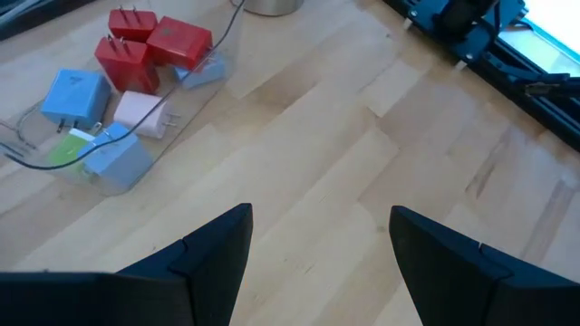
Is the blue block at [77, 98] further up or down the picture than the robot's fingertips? Up.
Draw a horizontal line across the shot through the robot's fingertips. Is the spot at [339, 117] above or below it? Above.
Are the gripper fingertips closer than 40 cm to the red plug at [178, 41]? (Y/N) Y.
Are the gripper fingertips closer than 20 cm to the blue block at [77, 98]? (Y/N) N.
